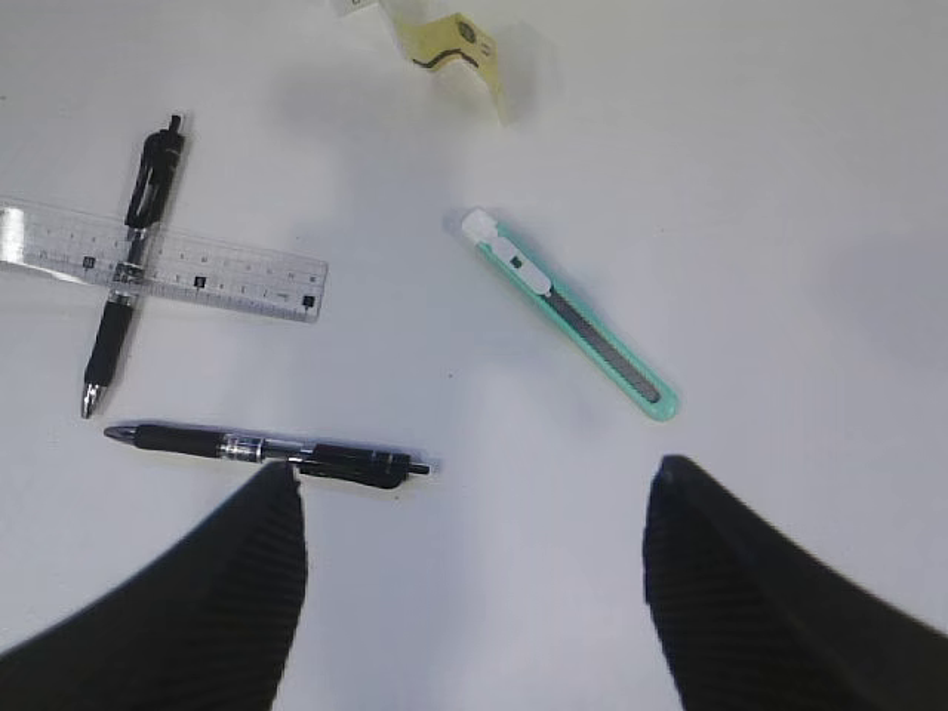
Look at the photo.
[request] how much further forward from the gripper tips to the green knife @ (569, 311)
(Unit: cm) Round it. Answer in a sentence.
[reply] The approach depth from the fingertips to the green knife @ (569, 311) is about 20 centimeters.
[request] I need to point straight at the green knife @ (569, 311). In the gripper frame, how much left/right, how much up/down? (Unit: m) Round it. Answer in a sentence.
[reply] It's 0.05 meters to the right and 0.06 meters down in the gripper's frame.
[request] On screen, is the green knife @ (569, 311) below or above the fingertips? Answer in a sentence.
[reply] In the photo, the green knife @ (569, 311) is above the fingertips.
